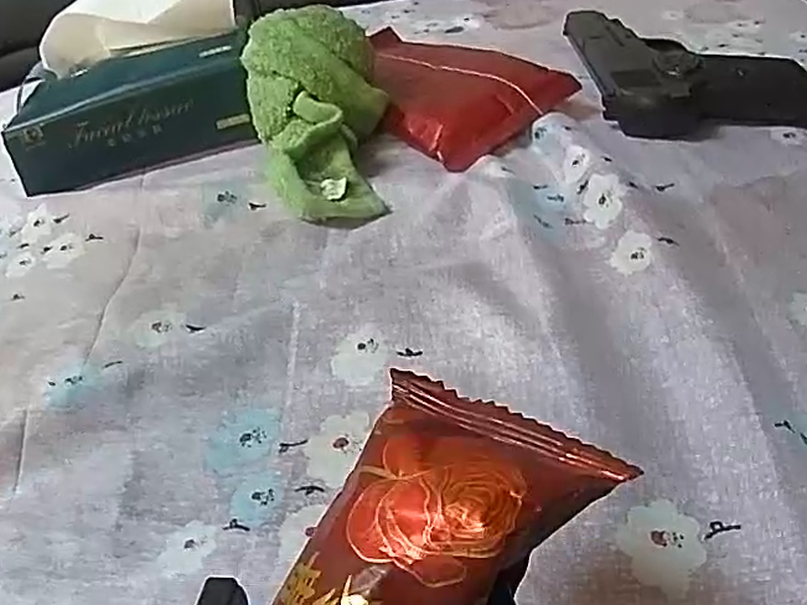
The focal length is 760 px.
How far is the red snack packet at (456, 484) from me, looking through this camera? No need to be exact.
0.11 metres
I'd like to know the width of the green cloth. No need to be exact.
0.06 metres
Report the point-to-point distance between the red snack packet at (456, 484) and the green tissue box at (125, 114). No need to be exact.
0.33 metres
